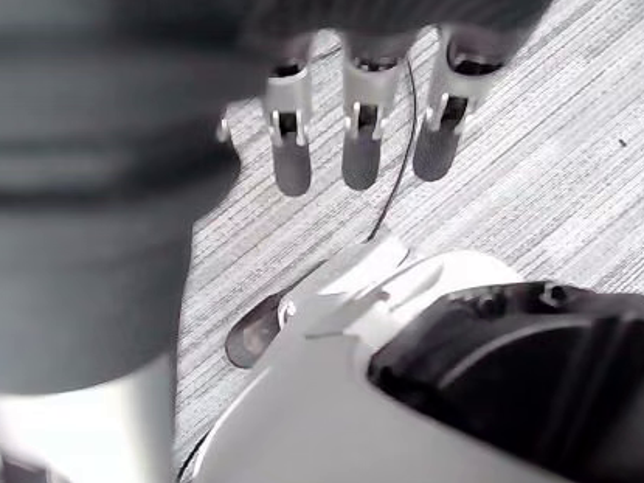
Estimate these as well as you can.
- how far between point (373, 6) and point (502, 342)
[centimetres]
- 9.1 centimeters
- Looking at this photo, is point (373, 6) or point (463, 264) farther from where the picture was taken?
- point (463, 264)
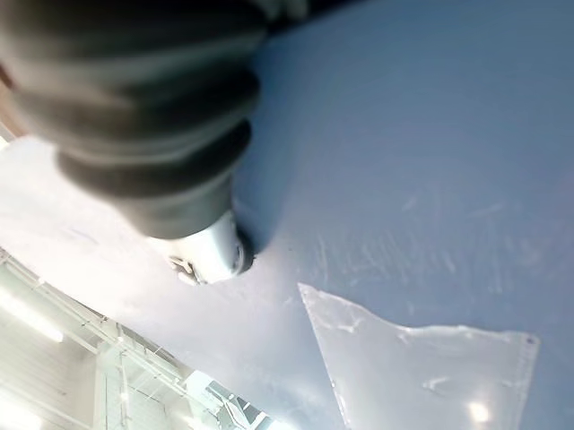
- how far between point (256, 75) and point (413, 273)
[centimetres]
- 6.7 centimeters
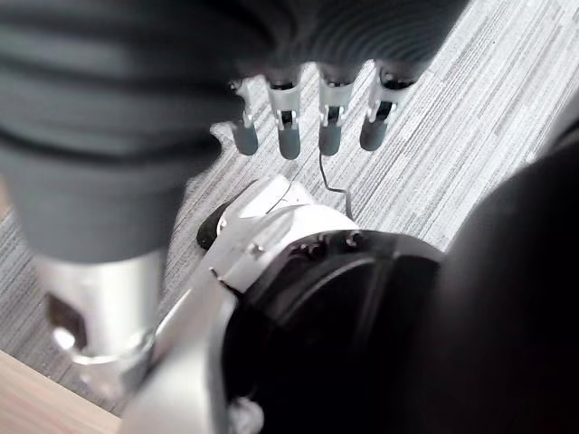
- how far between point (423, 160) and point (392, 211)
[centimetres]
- 12.8 centimeters
